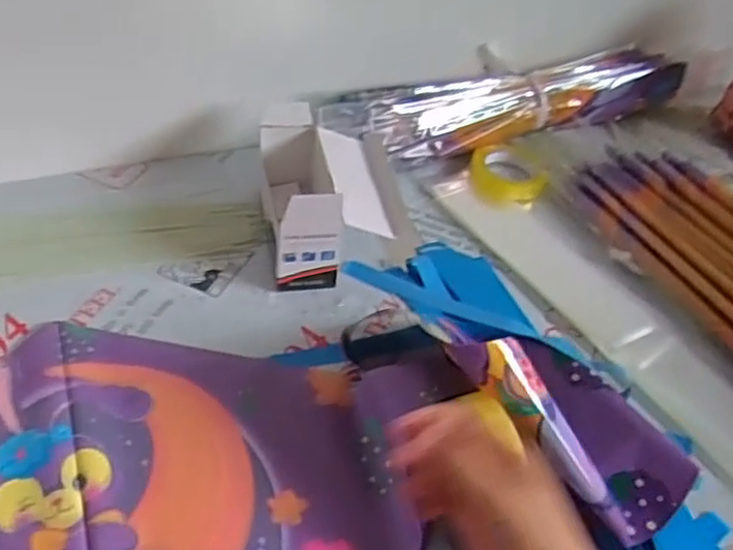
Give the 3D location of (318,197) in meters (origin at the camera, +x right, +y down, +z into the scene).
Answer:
(-0.055, -0.088, 0.841)

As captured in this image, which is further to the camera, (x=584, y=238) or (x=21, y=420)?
(x=584, y=238)

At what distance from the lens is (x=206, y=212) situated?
1.016 metres

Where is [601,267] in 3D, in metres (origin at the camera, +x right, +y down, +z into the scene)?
(0.320, -0.011, 1.014)

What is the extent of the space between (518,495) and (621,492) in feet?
1.325

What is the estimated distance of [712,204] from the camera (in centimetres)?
102.9

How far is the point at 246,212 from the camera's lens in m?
1.015

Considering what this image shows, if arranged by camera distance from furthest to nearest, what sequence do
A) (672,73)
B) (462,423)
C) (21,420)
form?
1. (672,73)
2. (21,420)
3. (462,423)

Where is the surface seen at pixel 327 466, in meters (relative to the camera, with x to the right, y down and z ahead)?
(-0.039, 0.192, 0.734)

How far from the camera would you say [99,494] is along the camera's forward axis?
27.06 inches

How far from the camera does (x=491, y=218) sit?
3.606 feet

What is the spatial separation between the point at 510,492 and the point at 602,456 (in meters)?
0.406

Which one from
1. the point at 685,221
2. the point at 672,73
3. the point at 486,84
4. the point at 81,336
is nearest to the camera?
the point at 81,336

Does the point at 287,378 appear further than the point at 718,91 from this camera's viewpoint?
No

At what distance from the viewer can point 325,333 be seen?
86.3 cm

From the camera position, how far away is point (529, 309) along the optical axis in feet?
3.078

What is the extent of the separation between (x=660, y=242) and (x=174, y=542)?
28.50 inches

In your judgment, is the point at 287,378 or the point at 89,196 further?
the point at 89,196

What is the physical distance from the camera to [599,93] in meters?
1.217

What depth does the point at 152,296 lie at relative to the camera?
88.7 centimetres

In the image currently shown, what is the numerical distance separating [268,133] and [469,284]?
33.7 cm

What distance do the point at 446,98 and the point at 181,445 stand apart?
25.65 inches

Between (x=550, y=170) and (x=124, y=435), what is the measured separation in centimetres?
71.3
